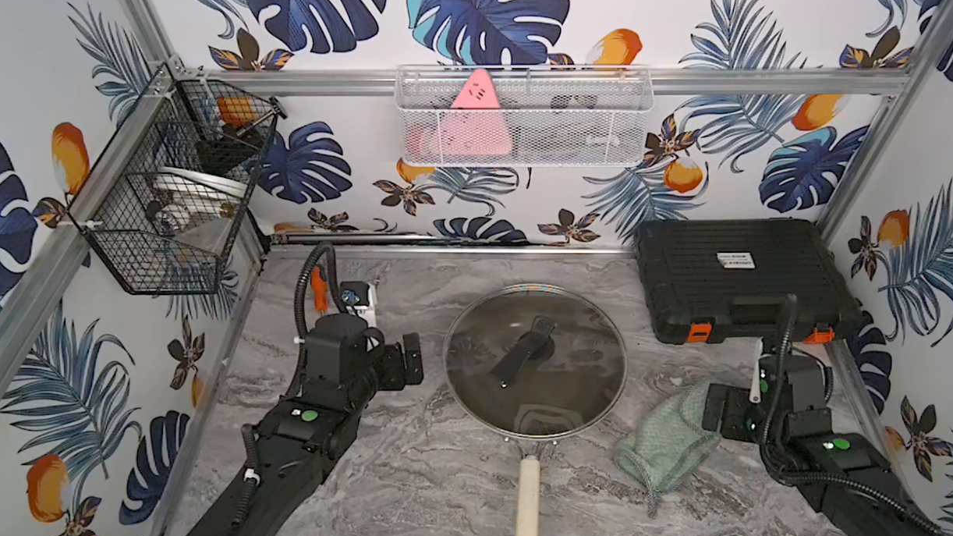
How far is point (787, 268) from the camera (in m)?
1.118
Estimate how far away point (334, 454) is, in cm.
59.1
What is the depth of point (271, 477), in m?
0.526
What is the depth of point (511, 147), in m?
0.917
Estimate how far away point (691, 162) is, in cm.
109.8
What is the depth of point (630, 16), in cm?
88.7
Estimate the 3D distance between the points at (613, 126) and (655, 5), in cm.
18.8
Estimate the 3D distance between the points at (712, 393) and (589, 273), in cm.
47.5
